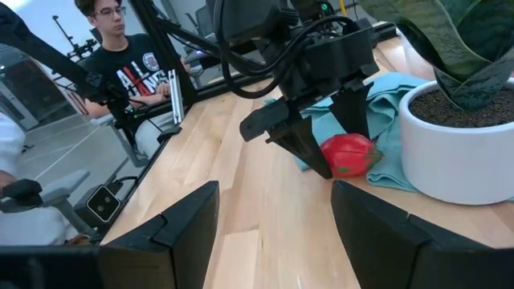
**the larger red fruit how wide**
5 centimetres

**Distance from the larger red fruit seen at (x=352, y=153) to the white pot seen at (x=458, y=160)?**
10 centimetres

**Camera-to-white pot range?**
20 centimetres

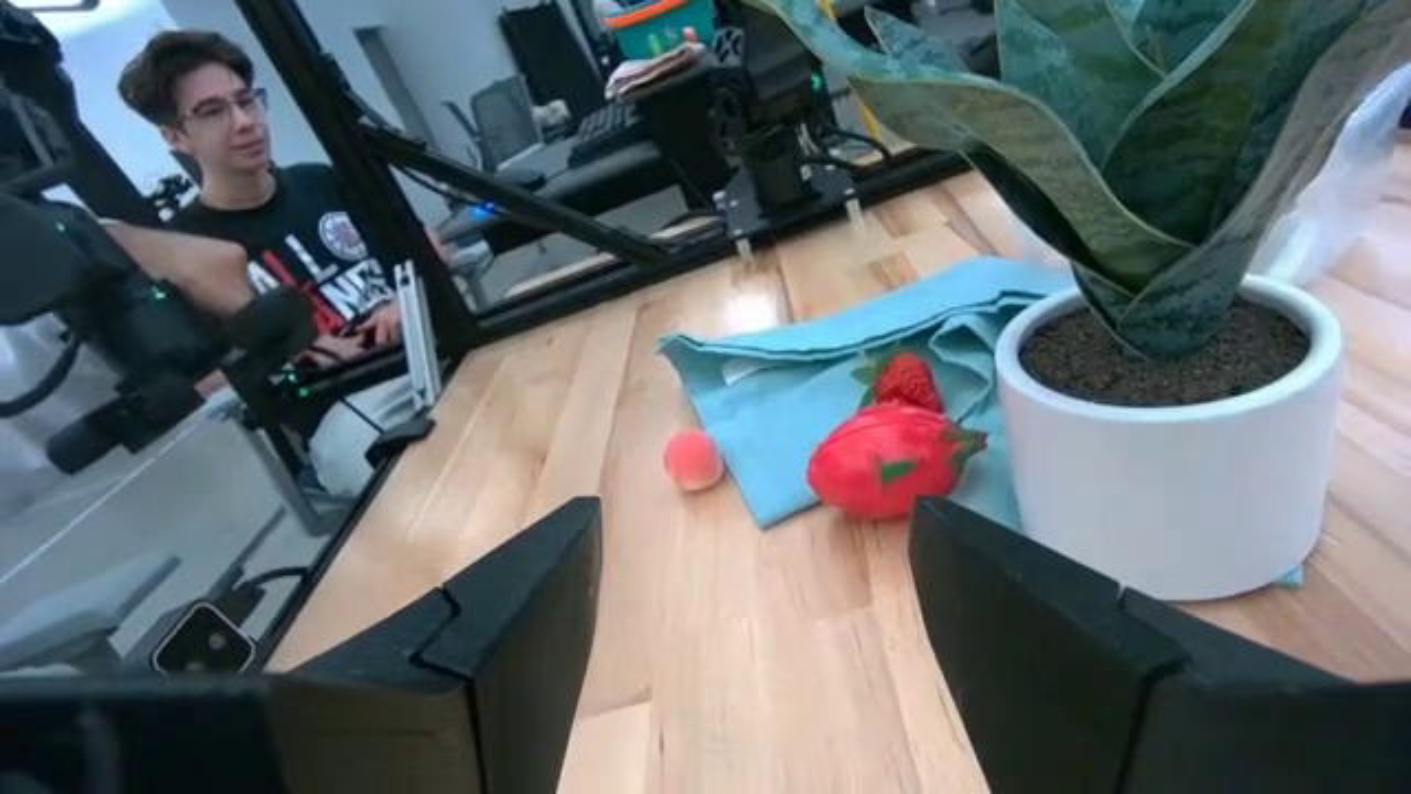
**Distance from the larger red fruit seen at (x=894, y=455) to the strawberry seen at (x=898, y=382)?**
9 centimetres

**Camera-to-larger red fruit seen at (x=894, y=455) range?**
29 centimetres

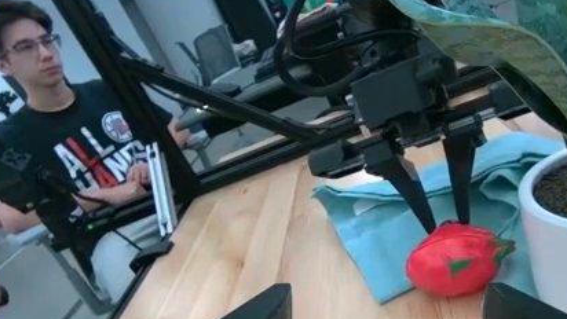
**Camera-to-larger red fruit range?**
29 centimetres

